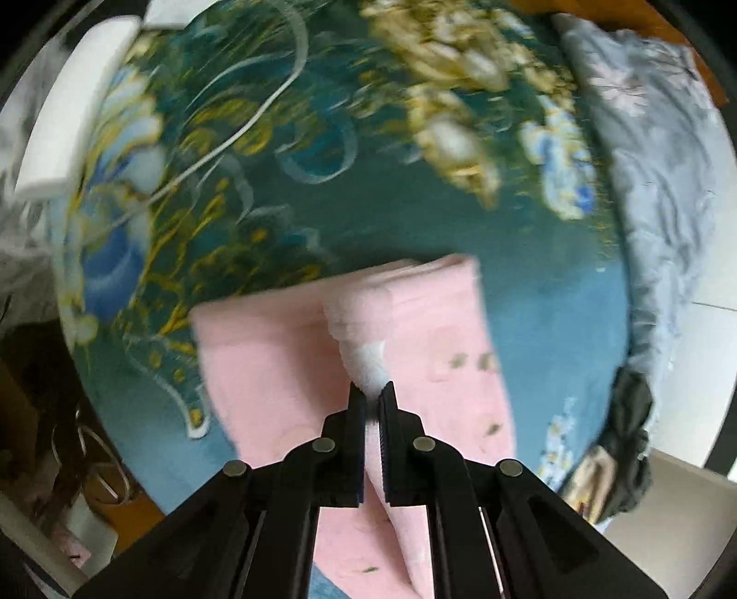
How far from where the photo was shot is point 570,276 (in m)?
0.310

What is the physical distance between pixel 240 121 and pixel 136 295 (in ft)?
0.447

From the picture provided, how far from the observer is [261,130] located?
6.06 inches

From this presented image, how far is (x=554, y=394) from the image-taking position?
0.320 metres

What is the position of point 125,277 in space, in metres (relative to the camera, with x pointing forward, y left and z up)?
(0.133, 0.158, 0.024)

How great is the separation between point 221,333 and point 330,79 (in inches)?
8.06

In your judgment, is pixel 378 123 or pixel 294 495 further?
pixel 378 123

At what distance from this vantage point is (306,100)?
0.161 metres

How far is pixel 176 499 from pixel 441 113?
0.402 metres

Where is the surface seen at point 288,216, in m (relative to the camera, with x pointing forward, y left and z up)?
(0.171, 0.051, 0.063)

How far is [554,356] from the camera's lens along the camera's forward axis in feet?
1.008

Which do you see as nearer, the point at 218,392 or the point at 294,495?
the point at 294,495

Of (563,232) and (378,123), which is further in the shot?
(563,232)

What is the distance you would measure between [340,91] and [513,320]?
264 millimetres

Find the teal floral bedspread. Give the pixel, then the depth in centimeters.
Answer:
(285, 258), 17.4 centimeters

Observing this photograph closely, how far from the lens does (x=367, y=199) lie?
0.623 ft

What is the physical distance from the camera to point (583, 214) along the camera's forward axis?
0.318 meters

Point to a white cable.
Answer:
(221, 143)

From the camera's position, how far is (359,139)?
0.596ft
